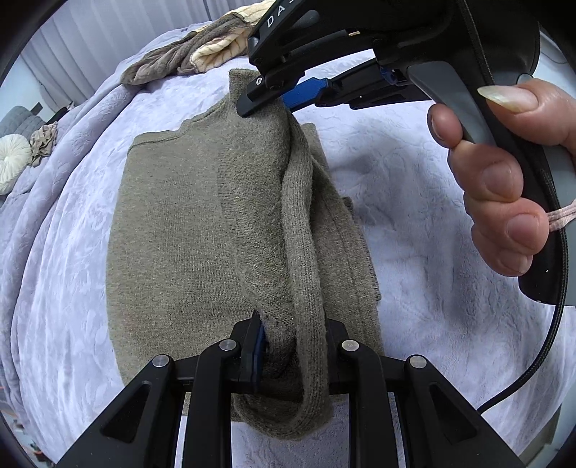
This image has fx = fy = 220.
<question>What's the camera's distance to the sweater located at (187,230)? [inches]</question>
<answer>about 6.3 inches</answer>
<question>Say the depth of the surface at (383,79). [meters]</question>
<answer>about 0.094 meters</answer>
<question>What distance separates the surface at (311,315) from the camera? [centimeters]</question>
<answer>about 9.2 centimeters</answer>
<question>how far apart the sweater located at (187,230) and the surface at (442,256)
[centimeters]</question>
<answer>about 20.0 centimeters</answer>
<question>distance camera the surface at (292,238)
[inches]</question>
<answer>about 4.3 inches</answer>
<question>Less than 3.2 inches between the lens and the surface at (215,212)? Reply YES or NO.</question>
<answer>NO</answer>
